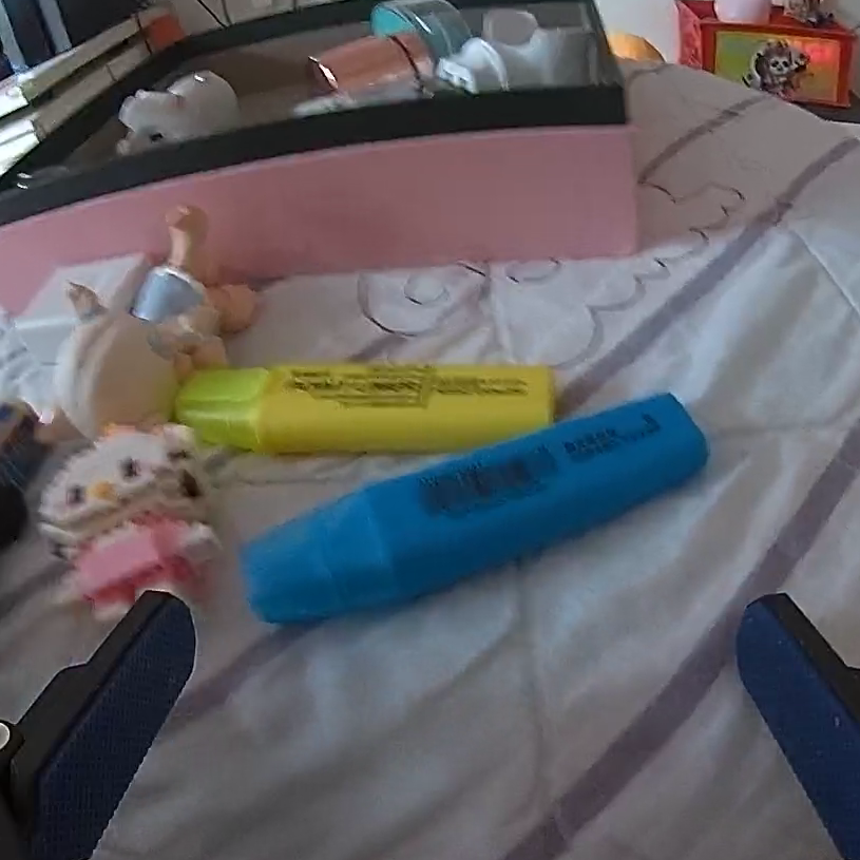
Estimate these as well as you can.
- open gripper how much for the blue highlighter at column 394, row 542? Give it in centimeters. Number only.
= 2.4
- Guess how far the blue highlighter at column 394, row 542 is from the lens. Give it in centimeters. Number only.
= 12.7
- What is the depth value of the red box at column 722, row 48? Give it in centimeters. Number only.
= 98.3
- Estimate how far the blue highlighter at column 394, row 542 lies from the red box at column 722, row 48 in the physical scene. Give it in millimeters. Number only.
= 1210
